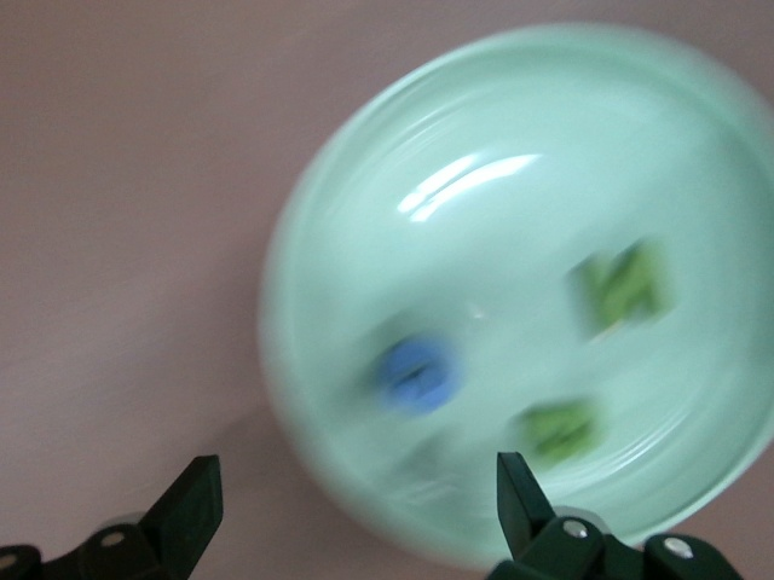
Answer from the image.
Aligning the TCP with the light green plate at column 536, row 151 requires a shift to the right.
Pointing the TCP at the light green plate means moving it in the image up.
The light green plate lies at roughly eighteen centimetres from the camera.
